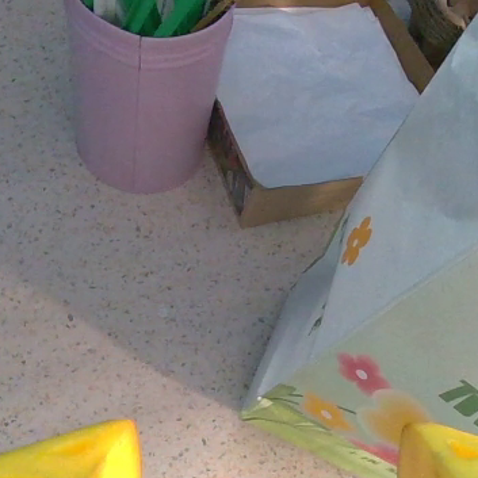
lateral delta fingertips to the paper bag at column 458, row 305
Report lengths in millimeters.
54 millimeters right, more or less.
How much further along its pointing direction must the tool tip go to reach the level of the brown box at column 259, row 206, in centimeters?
31.2 centimeters ahead.
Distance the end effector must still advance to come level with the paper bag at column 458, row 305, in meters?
0.061 meters.
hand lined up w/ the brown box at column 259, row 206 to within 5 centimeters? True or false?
false
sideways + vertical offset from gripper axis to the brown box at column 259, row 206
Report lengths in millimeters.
It's 9 millimeters left and 78 millimeters down in the gripper's frame.
